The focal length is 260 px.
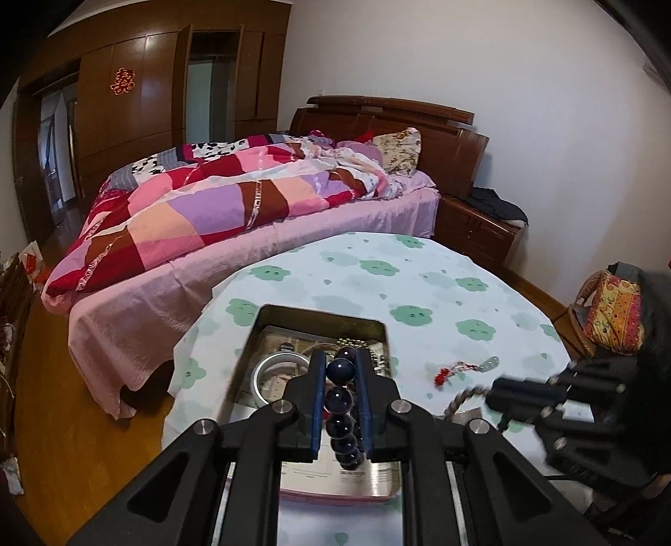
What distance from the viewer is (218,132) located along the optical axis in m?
2.774

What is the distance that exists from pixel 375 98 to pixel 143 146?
251.2 cm

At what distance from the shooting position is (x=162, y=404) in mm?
744

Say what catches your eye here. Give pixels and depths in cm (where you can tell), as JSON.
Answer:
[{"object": "bed", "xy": [235, 202], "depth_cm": 79.5}, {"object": "dark bead bracelet", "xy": [340, 403]}, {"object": "brown wardrobe", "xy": [139, 84]}, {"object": "pale bangle", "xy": [273, 370]}, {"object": "round table", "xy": [420, 269], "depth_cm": 47.0}]

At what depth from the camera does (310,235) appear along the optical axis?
3.116ft

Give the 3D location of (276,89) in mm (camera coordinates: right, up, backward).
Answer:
(-839, 2693, -2639)

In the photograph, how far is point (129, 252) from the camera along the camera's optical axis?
0.567 meters

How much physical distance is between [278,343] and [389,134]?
1815 millimetres

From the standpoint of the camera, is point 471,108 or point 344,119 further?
point 344,119

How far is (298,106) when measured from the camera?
2.584 meters

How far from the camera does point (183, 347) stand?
32.1 cm

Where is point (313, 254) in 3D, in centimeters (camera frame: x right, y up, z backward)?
(-4.6, 6.4, -46.9)

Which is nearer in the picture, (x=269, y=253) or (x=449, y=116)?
(x=269, y=253)

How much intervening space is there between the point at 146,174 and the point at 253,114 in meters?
2.186

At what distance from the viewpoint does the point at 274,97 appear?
269.5 cm

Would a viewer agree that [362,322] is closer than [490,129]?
Yes

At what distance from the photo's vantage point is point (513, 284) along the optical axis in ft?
5.264

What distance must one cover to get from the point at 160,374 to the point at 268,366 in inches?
35.92
